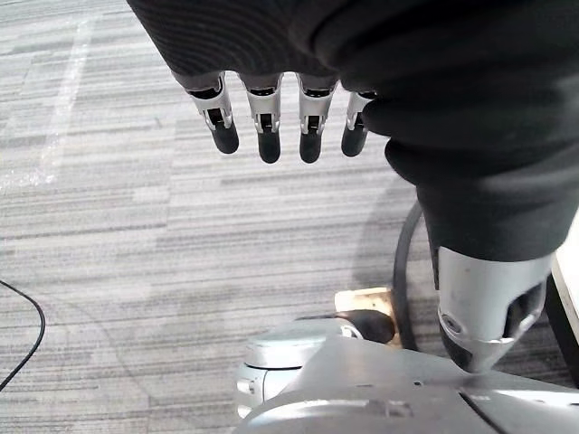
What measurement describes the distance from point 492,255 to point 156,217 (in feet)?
2.120

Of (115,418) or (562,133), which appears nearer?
(562,133)

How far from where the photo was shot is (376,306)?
50.4 centimetres

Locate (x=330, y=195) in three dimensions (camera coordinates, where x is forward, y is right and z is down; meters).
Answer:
(0.597, 0.073, -0.066)

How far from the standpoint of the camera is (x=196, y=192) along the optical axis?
62.0 centimetres

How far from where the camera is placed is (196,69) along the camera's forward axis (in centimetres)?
8.8

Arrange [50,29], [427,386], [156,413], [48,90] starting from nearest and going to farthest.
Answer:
[427,386] < [156,413] < [48,90] < [50,29]

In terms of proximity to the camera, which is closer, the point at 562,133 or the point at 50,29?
the point at 562,133

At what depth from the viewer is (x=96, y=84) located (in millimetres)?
764

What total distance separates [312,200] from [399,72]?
544 mm

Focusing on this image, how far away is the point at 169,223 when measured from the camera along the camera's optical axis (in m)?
0.596

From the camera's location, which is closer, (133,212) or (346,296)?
(346,296)

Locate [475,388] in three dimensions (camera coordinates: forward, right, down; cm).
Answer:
(11.3, 7.3, 6.7)

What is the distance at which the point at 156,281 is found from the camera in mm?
553

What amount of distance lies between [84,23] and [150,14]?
1.212m

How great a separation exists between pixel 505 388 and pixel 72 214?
2.564 ft

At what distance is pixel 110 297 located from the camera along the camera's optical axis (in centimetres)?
54.7

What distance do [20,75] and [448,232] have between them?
121.9 cm

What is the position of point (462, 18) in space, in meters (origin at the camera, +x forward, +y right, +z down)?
(0.042, 0.026, -0.032)

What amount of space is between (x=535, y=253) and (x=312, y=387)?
9.7 cm

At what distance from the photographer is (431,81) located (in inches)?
1.99

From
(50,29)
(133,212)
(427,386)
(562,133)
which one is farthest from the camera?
(50,29)

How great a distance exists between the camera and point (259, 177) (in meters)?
0.624
